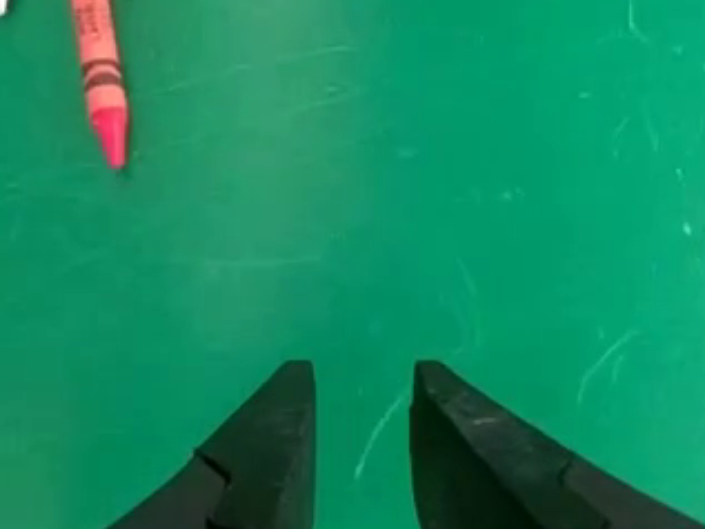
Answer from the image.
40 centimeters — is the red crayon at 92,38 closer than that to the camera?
yes

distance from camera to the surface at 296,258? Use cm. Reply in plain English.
Approximately 16.0 centimeters.

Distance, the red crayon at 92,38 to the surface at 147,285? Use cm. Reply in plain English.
Close to 5.7 centimeters.

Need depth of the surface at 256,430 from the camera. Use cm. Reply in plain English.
8.0 centimeters, roughly.

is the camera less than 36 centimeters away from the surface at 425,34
yes

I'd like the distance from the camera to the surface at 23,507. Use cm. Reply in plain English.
The surface at 23,507 sits about 14.6 centimeters away.

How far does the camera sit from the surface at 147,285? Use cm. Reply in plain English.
It's about 15.6 centimeters away.

